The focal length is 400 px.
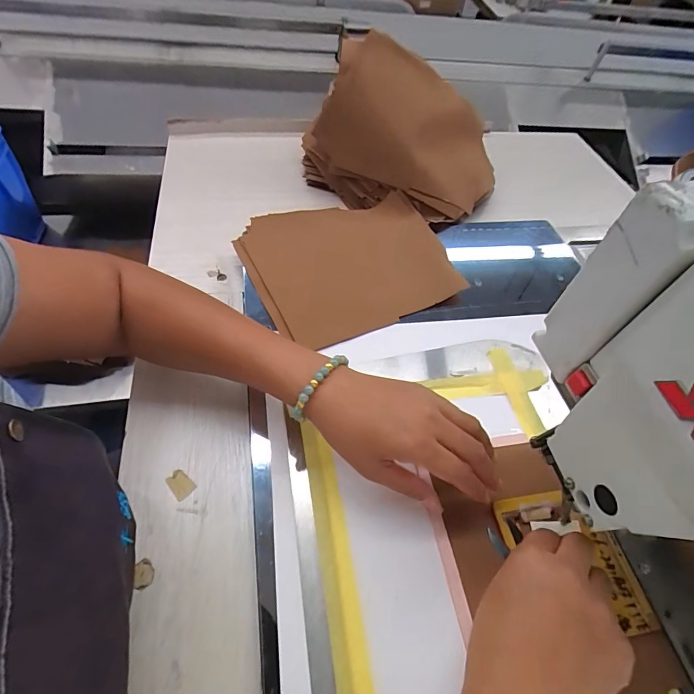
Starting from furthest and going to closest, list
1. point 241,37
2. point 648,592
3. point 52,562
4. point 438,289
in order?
point 241,37, point 438,289, point 648,592, point 52,562

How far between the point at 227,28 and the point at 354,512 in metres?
1.122

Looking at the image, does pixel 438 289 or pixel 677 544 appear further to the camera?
pixel 438 289

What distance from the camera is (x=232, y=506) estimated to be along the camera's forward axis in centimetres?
34.2

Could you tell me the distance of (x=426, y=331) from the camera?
453mm

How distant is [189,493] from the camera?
34.5 cm

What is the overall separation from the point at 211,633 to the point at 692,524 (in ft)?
1.001

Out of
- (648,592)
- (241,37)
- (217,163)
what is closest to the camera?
(648,592)

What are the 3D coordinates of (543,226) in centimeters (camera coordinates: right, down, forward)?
(30.1, -18.4, 61.0)

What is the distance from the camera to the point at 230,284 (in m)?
0.497

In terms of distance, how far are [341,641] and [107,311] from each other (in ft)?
1.018

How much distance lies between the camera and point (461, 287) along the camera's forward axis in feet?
1.598

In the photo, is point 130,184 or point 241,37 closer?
point 130,184

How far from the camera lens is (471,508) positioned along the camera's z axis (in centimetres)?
33.5

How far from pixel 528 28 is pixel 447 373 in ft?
5.235

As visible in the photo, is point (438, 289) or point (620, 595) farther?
point (438, 289)

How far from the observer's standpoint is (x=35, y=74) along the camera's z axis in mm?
888

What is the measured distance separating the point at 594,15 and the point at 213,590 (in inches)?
86.95

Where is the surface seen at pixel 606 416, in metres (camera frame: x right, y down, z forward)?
(0.155, 0.041, 0.238)

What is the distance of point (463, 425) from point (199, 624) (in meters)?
0.243

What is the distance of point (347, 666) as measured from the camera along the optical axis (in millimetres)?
269

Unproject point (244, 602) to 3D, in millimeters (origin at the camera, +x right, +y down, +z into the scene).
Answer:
(-78, 193, 302)

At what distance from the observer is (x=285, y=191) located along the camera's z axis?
2.183ft
